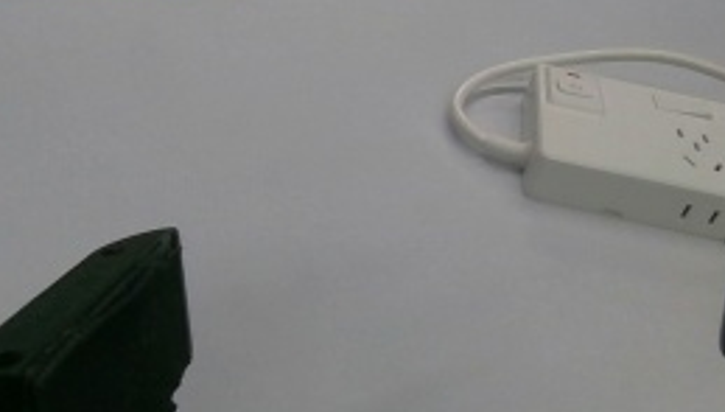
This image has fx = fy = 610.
From where the picture was taken, the spot at 306,309 is about 213 mm away.
Between the spot at 639,88 and the spot at 82,306, the object deeper in the scene is the spot at 639,88.
Along the camera's viewing axis, the spot at 376,63 is 348 mm out.
The depth at the spot at 300,312 is 211 mm.
